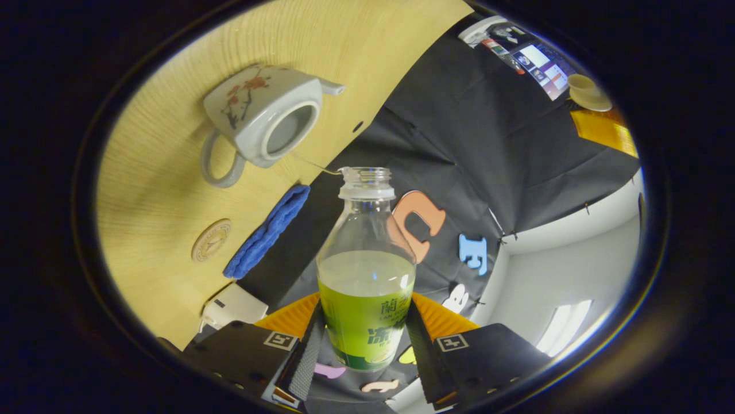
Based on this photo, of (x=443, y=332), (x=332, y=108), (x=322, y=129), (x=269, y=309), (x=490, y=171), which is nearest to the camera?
(x=443, y=332)

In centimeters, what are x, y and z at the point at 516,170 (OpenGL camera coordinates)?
(80.8, 25.8, -75.2)

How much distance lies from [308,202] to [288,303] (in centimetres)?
45.6

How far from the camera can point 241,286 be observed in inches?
20.23

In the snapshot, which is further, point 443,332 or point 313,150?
point 313,150

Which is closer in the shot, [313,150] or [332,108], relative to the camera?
[332,108]

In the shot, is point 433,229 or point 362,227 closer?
point 362,227

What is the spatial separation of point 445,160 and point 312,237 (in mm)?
900

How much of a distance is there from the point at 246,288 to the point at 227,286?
0.337ft

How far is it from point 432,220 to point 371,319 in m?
0.92

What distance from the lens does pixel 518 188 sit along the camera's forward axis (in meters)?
0.85

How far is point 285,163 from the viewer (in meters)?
0.32

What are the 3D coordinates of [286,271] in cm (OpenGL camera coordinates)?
(-31.0, -25.1, -59.7)

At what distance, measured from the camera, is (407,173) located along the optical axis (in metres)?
0.91

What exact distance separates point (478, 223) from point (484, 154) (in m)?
0.60

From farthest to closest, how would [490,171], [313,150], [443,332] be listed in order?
1. [490,171]
2. [313,150]
3. [443,332]

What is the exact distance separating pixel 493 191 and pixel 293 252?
1.20 m

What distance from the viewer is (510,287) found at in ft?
5.64

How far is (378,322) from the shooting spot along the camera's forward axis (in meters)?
0.09

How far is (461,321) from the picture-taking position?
0.09 metres

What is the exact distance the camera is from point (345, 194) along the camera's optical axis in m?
0.11

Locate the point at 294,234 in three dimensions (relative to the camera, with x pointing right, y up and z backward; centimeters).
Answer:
(-28.0, -9.5, -64.0)

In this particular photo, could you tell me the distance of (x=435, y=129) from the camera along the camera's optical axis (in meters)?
0.82
